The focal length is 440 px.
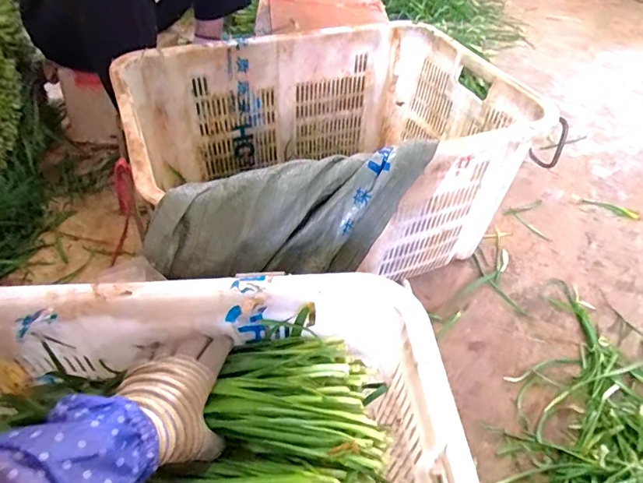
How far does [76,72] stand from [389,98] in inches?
28.90

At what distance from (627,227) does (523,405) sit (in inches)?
21.74

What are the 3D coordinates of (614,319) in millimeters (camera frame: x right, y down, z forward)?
(560, 148, 841)

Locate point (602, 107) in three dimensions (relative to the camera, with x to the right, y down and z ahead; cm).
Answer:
(86.3, -41.3, 135.4)

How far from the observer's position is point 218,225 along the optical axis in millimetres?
528

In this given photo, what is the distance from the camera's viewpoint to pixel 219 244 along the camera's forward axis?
532 mm

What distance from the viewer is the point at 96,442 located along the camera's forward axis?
30.2cm

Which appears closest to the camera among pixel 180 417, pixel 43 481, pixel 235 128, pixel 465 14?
pixel 43 481

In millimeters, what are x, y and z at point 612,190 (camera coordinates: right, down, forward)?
(725, -127, 1099)

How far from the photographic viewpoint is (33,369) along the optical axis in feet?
1.642

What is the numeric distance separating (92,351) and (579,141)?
50.93 inches

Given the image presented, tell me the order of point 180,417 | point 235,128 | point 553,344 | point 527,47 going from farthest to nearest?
point 527,47 > point 235,128 > point 553,344 > point 180,417

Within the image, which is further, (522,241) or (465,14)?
(465,14)

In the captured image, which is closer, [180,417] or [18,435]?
[18,435]

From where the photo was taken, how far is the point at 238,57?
33.37 inches

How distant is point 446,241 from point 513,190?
14.93 inches

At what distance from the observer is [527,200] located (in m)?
1.067

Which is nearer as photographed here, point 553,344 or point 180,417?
point 180,417

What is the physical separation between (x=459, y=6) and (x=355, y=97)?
1142 mm

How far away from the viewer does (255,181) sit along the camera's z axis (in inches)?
21.25

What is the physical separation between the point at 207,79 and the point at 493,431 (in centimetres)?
80.3

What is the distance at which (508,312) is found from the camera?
0.856 meters

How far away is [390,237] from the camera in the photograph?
738 mm
